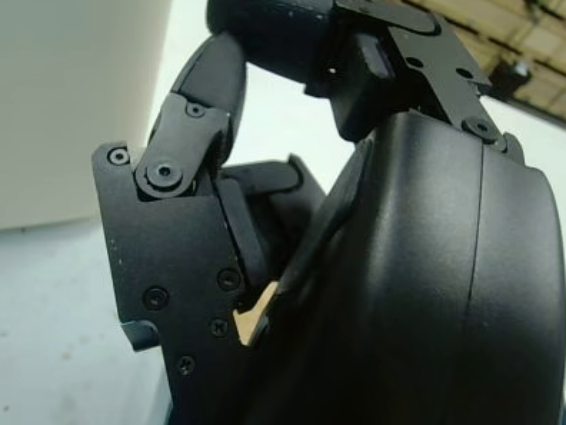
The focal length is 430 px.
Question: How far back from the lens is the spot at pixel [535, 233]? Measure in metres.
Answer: About 0.070 m from the camera.

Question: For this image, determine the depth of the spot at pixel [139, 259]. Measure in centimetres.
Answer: 7.1 cm, roughly.

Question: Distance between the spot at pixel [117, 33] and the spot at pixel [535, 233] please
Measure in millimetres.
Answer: ~146 mm

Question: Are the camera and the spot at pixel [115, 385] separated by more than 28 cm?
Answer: no

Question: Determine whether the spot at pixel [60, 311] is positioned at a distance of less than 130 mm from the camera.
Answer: no

